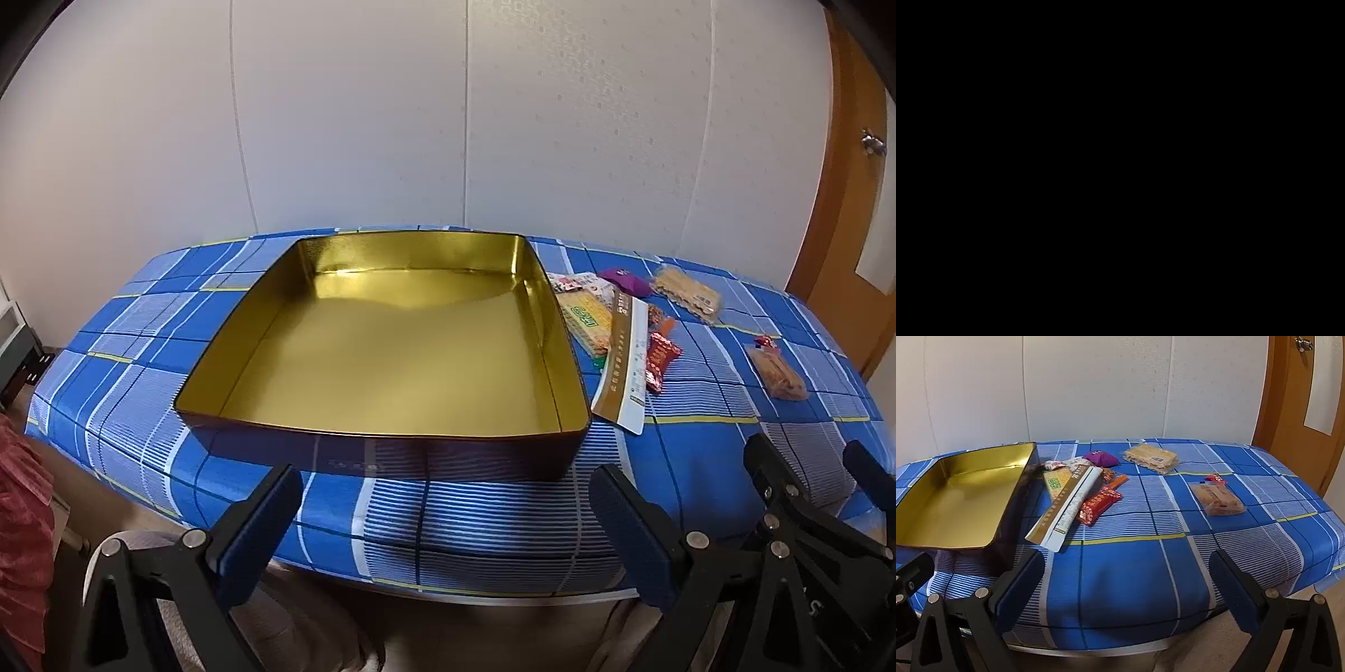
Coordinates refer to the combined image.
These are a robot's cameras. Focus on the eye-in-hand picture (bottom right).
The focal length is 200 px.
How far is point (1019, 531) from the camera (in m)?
0.242
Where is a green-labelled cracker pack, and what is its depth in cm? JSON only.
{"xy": [1056, 483], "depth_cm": 31.0}
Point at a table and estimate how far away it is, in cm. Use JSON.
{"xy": [1163, 556], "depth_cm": 22.5}
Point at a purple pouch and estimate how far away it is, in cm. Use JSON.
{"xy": [1101, 458], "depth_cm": 37.5}
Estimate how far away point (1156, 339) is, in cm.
41.4
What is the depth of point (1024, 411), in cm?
47.8
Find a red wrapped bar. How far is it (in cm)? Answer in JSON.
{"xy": [1100, 506], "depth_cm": 28.0}
